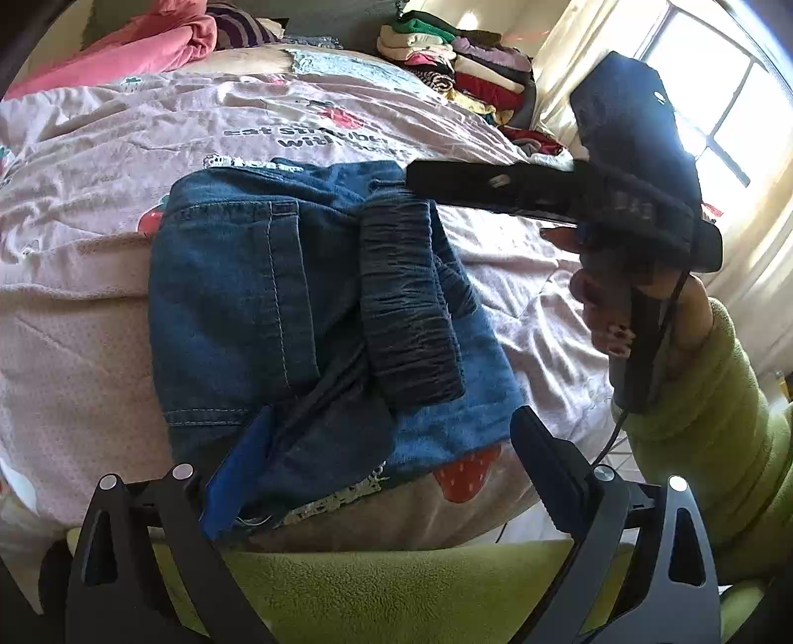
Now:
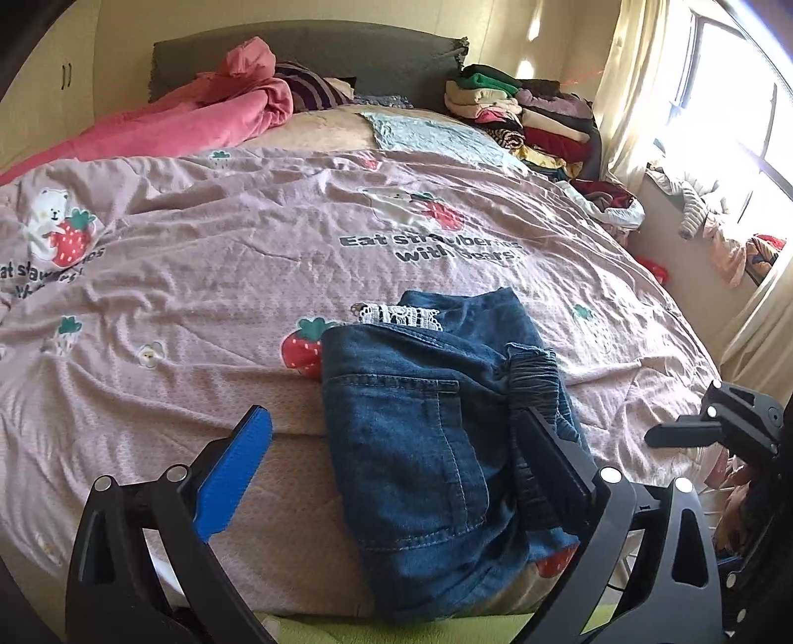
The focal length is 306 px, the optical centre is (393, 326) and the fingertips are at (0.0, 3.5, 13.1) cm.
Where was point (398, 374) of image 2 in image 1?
[225, 200]
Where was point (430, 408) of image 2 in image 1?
[258, 232]
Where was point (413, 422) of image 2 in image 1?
[233, 252]
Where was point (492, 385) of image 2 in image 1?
[342, 208]
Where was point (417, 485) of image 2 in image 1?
[228, 338]
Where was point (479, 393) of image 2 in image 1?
[324, 215]
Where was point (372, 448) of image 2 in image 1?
[180, 287]
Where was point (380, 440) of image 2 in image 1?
[189, 277]
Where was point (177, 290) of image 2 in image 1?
[63, 192]
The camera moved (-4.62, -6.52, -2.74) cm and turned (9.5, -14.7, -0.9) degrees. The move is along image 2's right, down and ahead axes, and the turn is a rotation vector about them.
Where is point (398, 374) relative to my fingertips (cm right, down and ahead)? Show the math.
Match in image 1: (225, 200)
Lens distortion: too large to triangulate
Depth by eye ~ 18.0 cm
Right of the camera = (x - centre x) * depth / focal length = (398 - 393) * 18.0 / 306 = 0.3 cm
Down from the camera = (y - centre y) * depth / focal length = (374 - 326) * 18.0 / 306 = 2.8 cm
Offset = (right, down, depth) - fingertips = (0.3, 2.8, 18.0) - (0.0, 3.5, 13.1) = (0.3, -0.7, 4.9) cm
Between the fingers? no
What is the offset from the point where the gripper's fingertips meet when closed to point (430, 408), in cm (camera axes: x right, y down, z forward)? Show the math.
Match in image 1: (258, 232)
Lens distortion: large, but it mostly cancels out here
Without the rotation = (258, 232) rotated by (-9.5, 14.7, 0.9) degrees = (348, 289)
Parallax in y = 289 - 408 = -119 px
Pixels from centre = 289 - 326 = -37 px
Depth = (focal length * move down - pixels from centre * move ahead) / parallax = (306 * (-6.52) - (-37) * (-2.74)) / (-119) = (-1995.12 - 101.38) / (-119) = -2096.5 / (-119) = 17.6 cm
Right of the camera ~ 2.2 cm
Down from the camera ~ 4.9 cm
Offset = (right, down, depth) - fingertips = (2.2, 4.9, 17.6) - (0.0, 3.5, 13.1) = (2.2, 1.4, 4.5) cm
Between the fingers? no
